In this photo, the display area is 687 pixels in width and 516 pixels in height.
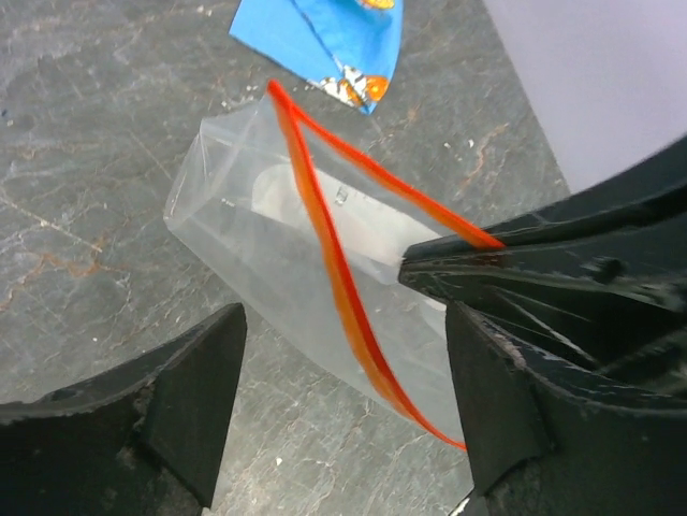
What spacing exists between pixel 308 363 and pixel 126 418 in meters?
0.266

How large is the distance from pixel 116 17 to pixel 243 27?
105 mm

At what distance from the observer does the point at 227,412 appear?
0.127 metres

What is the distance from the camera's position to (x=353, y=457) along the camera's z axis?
0.329m

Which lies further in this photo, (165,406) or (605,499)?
(165,406)

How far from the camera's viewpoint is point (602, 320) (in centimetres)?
13.2

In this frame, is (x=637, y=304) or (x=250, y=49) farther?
(x=250, y=49)

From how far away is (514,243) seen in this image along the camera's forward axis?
145 mm

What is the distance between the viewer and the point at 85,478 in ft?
0.198

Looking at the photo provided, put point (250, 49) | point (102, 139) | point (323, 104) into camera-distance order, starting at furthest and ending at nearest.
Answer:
point (323, 104), point (250, 49), point (102, 139)

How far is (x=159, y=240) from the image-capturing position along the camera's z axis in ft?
0.962

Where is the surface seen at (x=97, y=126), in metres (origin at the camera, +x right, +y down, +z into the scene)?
(-0.177, -0.092, 0.290)

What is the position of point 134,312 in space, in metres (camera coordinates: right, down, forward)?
(-0.141, 0.036, 0.273)

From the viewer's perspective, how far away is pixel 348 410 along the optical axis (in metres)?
0.337

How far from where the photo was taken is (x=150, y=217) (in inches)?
11.58

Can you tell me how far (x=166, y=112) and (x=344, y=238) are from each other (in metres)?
0.226

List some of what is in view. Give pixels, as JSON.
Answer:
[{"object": "zipper", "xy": [327, 259]}]

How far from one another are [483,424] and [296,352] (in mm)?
235
